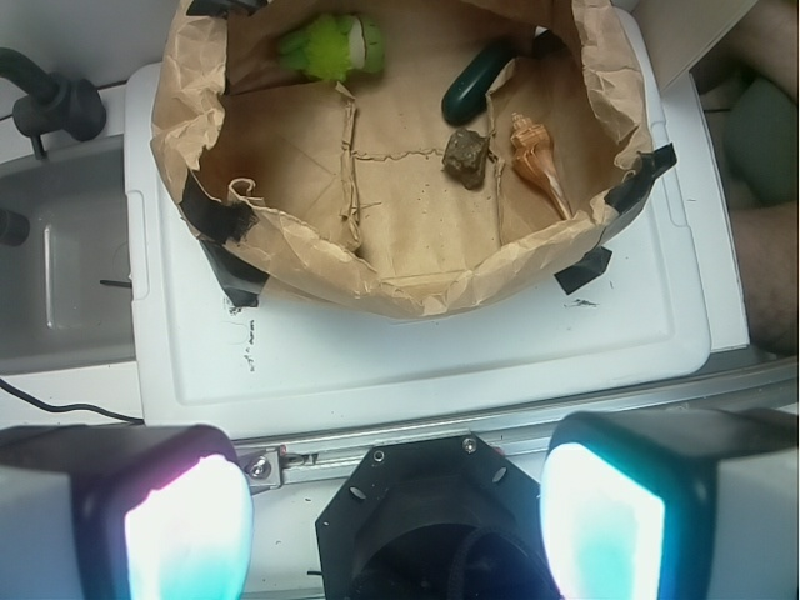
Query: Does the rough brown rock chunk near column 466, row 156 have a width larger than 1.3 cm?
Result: Yes
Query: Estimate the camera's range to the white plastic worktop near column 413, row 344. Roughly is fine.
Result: That's 29 cm.
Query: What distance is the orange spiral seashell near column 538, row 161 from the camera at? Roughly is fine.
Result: Roughly 28 cm.
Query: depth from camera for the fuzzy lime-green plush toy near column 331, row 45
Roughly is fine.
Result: 27 cm.
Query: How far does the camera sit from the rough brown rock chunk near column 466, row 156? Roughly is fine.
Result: Approximately 27 cm.
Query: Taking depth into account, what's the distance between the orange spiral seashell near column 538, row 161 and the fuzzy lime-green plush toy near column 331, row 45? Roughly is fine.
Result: Straight line: 16 cm.
